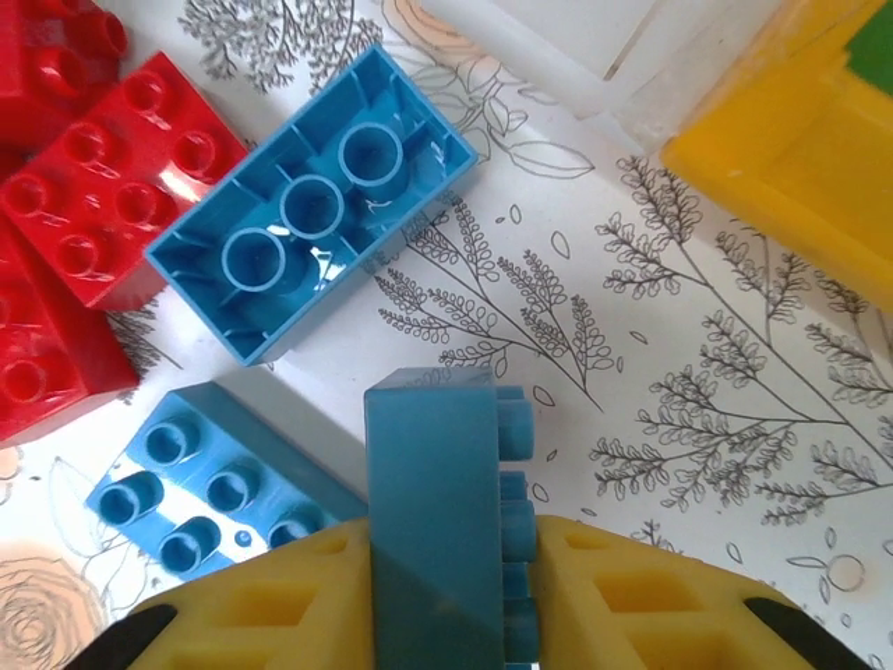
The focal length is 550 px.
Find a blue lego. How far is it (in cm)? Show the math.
Position in the image: (357, 173)
Edge pixels: (199, 315), (432, 106)
Span in pixels = √((432 − 199)² + (315 − 106)²) = 313 px
True span ≈ 6.3 cm
Distance = focal length × true span / span in pixels = 550 × 6.3 / 313 = 11.1 cm
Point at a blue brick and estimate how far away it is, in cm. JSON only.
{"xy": [209, 489], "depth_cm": 11.1}
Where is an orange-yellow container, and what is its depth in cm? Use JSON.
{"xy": [789, 145], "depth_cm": 9.2}
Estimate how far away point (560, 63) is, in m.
0.099
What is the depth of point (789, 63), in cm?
8.3
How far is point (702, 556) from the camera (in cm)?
13.3
